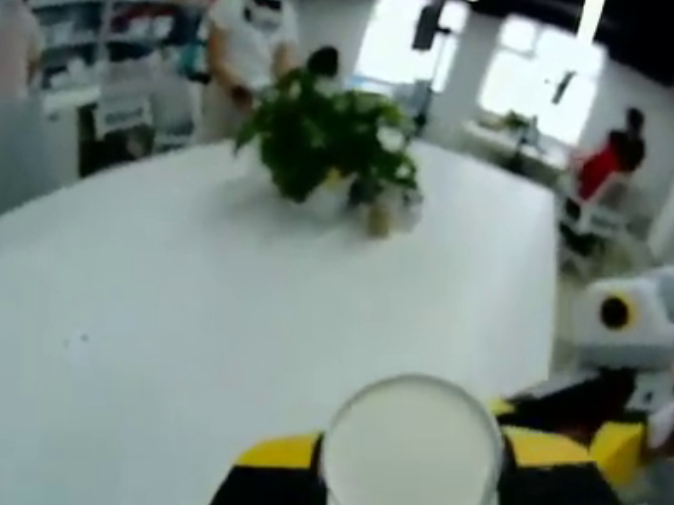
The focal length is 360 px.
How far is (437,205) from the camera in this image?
1052mm

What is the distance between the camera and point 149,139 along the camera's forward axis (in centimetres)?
255.8

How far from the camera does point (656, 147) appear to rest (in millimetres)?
3283

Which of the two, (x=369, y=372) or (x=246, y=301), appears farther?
(x=246, y=301)

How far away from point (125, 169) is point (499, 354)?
1.07 meters

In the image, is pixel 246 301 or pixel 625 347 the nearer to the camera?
pixel 625 347

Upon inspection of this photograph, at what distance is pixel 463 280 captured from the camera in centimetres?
70.2

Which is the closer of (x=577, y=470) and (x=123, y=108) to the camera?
(x=577, y=470)

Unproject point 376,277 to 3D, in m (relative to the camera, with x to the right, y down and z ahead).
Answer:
(0.072, 0.045, 0.661)

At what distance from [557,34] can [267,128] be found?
499.3cm

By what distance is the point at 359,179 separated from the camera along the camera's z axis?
2.645 ft

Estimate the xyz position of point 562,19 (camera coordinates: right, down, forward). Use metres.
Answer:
(2.840, -3.299, 3.484)

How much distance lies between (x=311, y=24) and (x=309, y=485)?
6.32 metres

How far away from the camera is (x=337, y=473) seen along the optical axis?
3.46 inches

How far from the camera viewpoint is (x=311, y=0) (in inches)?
196.65

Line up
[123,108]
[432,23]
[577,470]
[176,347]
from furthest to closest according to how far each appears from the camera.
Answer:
[123,108], [432,23], [176,347], [577,470]

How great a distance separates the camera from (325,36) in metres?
5.08

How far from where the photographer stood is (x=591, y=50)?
11.232 ft

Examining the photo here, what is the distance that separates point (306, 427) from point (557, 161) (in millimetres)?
3211

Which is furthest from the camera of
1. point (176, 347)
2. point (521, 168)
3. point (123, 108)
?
point (521, 168)

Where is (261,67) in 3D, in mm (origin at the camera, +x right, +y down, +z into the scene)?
(-342, -772, 1367)

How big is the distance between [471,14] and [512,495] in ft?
18.49

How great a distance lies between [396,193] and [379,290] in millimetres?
249
